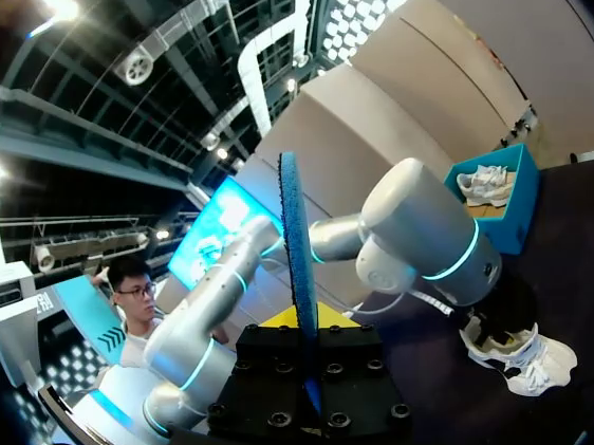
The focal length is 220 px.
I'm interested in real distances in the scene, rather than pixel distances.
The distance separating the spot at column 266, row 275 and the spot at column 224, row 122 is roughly 559cm.
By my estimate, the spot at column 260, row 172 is 196cm from the camera.
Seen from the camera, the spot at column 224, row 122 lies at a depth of 603cm.
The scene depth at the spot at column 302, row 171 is 189cm.
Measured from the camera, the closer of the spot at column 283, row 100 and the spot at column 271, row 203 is the spot at column 271, row 203.
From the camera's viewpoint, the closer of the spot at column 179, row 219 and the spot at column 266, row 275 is the spot at column 266, row 275.
